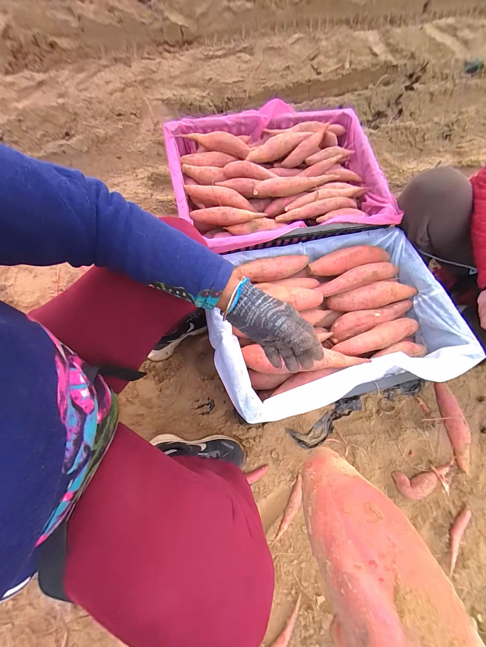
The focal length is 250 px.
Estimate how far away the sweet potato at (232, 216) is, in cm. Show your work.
Edge pixels: (189, 216), (265, 216)
True size ≈ 16.9 cm
Size in the image = 265 - 189 = 76 px
Distance = focal length × true size / size in the image = 250 × 16.9 / 76 = 55.6 cm
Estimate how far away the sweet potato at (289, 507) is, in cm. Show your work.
Edge pixels: (299, 473), (272, 544)
True size ≈ 19.2 cm
Size in the image = √((299 - 272)² + (544 - 473)²) = 76 px
Distance = focal length × true size / size in the image = 250 × 19.2 / 76 = 63.2 cm
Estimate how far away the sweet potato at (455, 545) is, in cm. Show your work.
Edge pixels: (470, 510), (449, 575)
True size ≈ 17.0 cm
Size in the image = √((470 - 449)² + (575 - 510)²) = 68 px
Distance = focal length × true size / size in the image = 250 × 17.0 / 68 = 62.5 cm
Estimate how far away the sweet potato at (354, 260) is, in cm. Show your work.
Edge pixels: (310, 271), (385, 250)
True size ≈ 19.0 cm
Size in the image = √((385 - 310)² + (271 - 250)²) = 78 px
Distance = focal length × true size / size in the image = 250 × 19.0 / 78 = 60.9 cm
